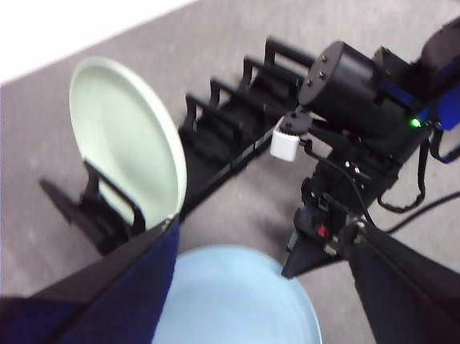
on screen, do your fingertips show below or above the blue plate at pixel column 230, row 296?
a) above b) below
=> a
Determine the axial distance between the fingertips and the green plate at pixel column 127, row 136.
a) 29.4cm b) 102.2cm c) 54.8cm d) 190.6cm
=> a
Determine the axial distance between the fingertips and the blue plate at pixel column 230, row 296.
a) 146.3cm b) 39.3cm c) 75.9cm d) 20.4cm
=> d
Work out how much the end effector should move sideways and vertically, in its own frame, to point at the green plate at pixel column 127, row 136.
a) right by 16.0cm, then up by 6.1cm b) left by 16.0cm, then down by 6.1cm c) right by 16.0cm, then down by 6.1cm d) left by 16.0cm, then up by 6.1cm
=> b
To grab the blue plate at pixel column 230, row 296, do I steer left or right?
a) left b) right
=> a
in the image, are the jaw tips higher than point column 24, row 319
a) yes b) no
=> a
